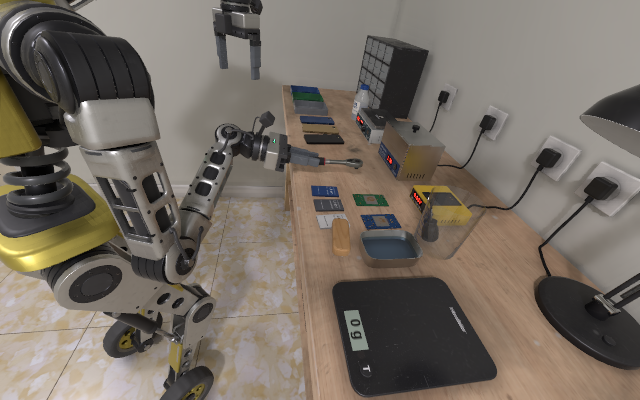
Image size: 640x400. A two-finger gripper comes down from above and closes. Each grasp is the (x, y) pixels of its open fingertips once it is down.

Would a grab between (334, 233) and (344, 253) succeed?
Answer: No

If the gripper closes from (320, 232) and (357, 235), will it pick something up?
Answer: Yes

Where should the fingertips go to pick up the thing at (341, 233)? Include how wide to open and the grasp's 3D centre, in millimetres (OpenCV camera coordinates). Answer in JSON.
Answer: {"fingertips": [[325, 240], [352, 244]], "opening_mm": 57, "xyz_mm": [40, 90, 548]}

